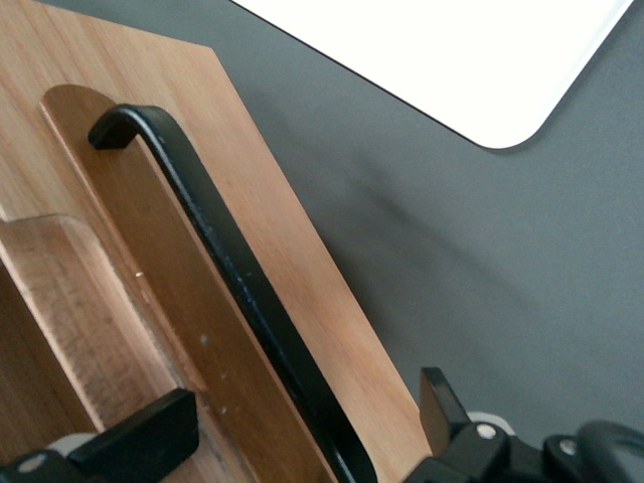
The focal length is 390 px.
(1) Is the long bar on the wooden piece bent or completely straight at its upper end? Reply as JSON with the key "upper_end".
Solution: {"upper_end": "bent"}
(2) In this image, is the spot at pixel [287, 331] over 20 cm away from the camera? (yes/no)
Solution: No.
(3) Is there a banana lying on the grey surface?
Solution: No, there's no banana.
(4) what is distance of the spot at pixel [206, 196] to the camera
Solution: 14.0 cm.
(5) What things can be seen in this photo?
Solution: A wooden piece with a black handle, a grey surface, a white panel with a rounded corner, and black gripper parts along the bottom edge.
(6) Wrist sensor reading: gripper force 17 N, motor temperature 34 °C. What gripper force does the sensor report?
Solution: 17 N
